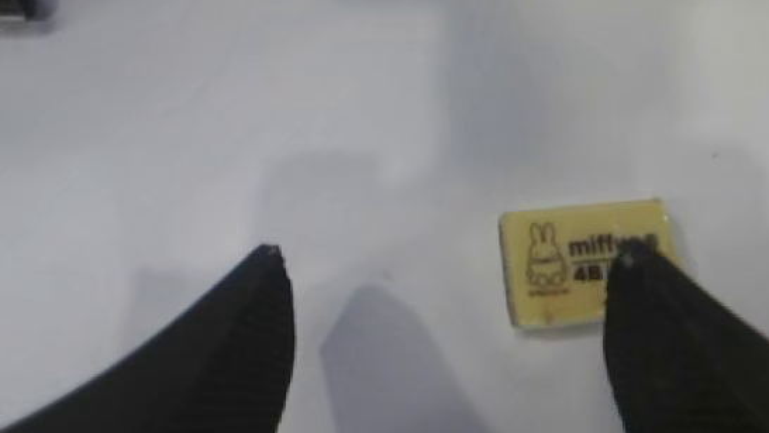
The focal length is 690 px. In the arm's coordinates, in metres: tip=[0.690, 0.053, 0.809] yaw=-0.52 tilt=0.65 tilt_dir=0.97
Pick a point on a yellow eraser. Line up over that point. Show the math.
Yellow eraser: pixel (585, 263)
Spot straight below the gripper: (439, 263)
Gap right in the picture ≈ 0.028 m
Gap up in the picture ≈ 0.000 m
Picture right, in the arm's axes = (cos(yaw), sin(yaw)) = (cos(-0.52), sin(-0.52)) = (0.868, -0.497)
Picture up, in the arm's axes = (-sin(yaw), cos(yaw)) = (0.497, 0.868)
Move = gap right * picture right + gap up * picture up = 0.028 * (0.868, -0.497) + 0.000 * (0.497, 0.868) = (0.024, -0.014) m
Target = tip + move = (0.690, 0.053) + (0.024, -0.014) = (0.714, 0.039) m
Length of the move = sqrt(0.024^2 + (-0.014)^2) = 0.028 m
Lined up before the move (within 0.02 m)? 0.028 >= 0.02, so no
